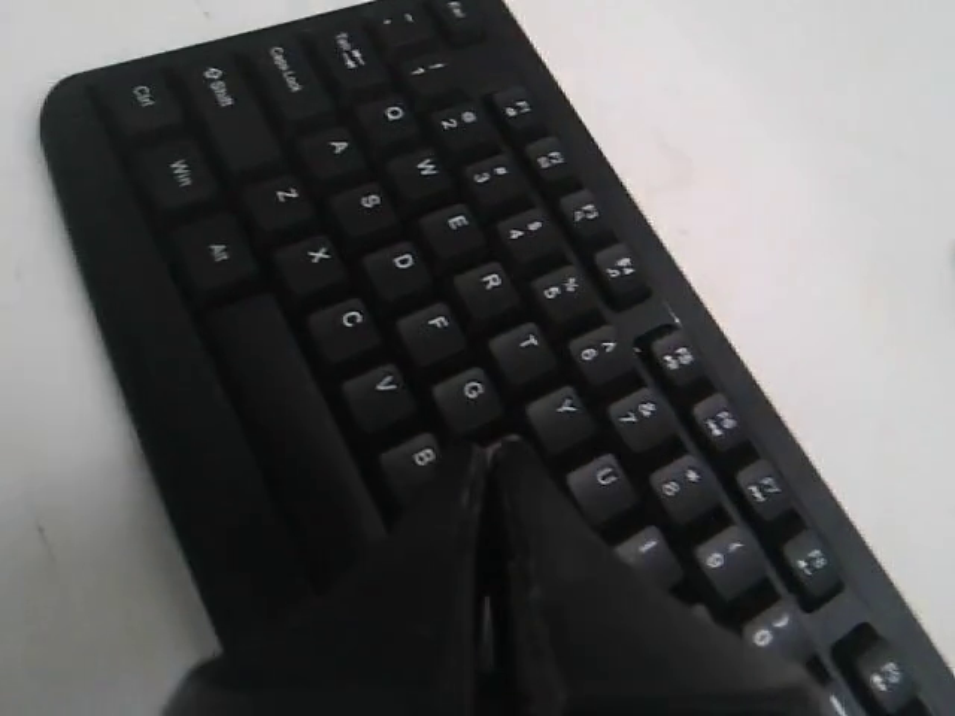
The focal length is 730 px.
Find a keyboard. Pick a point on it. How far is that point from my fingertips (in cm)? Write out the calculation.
Where the fingertips would meet: pixel (486, 533), depth ≈ 12.0 cm
Keyboard: pixel (363, 246), depth ≈ 19.1 cm
Forward = object depth - fingertip depth = 19.1 - 12.0 = 7.1 cm
Right of the fingertips ≈ -3.1 cm
Down from the fingertips ≈ -5.5 cm
Straight-line distance = √(forward² + right² + down²) = √(7.1² + (-3.1)² + (-5.5)²) = 9.5 cm
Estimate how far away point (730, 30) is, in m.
0.29
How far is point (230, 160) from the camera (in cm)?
19.2
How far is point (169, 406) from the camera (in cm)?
17.0
